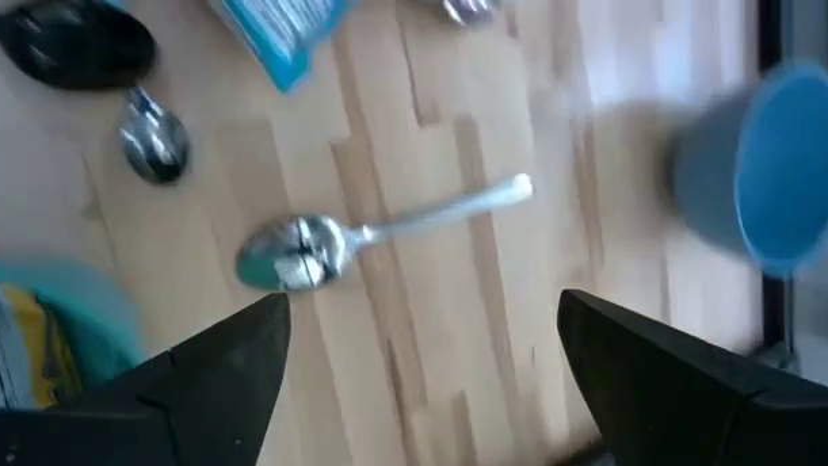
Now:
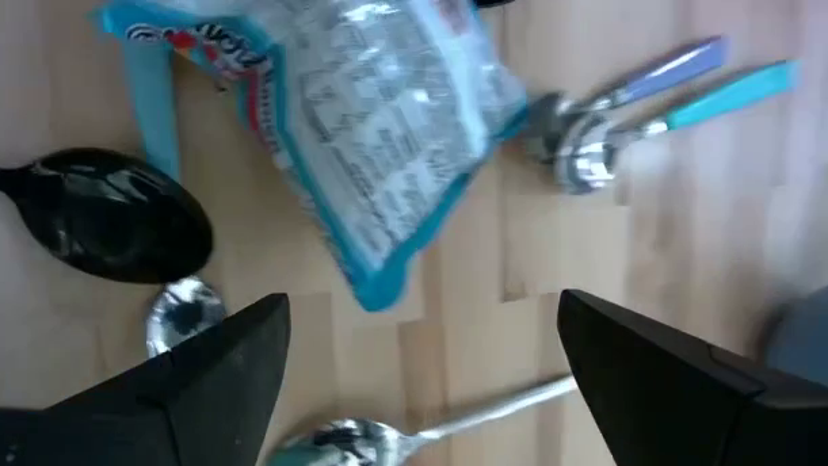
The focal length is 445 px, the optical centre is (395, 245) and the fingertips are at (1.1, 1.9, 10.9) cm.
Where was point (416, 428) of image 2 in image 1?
[359, 224]
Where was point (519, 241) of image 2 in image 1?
[425, 72]
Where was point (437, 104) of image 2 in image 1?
out of view
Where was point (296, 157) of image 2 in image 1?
out of view
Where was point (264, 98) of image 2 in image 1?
out of view
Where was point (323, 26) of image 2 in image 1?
out of view
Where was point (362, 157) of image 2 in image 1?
out of view
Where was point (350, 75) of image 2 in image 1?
out of view
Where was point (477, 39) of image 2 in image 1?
out of view
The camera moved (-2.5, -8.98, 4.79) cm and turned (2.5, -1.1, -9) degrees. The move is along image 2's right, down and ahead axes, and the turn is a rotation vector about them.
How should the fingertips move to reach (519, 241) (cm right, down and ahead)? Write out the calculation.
Match in image 1: (425, 72)
Lens distortion: small
Without the rotation = (425, 72) rotated by (-2.5, 1.1, 9) degrees = (458, 101)
Disparity in y = 101 - 241 = -140 px
Pixels from centre = 101 - 245 = -144 px
Depth = (focal length · move down - pixels from centre · move ahead) / disparity = (445 · (-8.98) - (-144) · 4.79) / (-140) = (-3996.1 - (-689.76)) / (-140) = -3306.34 / (-140) = 23.6 cm
Right of the camera = (x - centre x) · depth / focal length = (519 - 395) · 23.6 / 445 = 6.6 cm
Down from the camera = (y - centre y) · depth / focal length = (241 - 245) · 23.6 / 445 = -0.2 cm
From the fingertips = (right, down, depth) - fingertips = (6.6, -0.2, 23.6) - (1.1, 1.9, 10.9) = (5.5, -2.1, 12.7) cm
Would closing now pinch that exact spot? no
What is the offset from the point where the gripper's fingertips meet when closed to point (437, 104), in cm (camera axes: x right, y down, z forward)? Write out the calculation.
Match in image 1: out of view, so can't triangulate
Depth ≈ 14.1 cm
Right of the camera = (x - centre x) · depth / focal length = (437 - 395) · 14.1 / 445 = 1.3 cm
Down from the camera = (y - centre y) · depth / focal length = (104 - 245) · 14.1 / 445 = -4.5 cm
From the fingertips = (right, down, depth) - fingertips = (1.3, -4.5, 14.1) - (1.1, 1.9, 10.9) = (0.2, -6.4, 3.2) cm
Would closing now pinch that exact spot? no
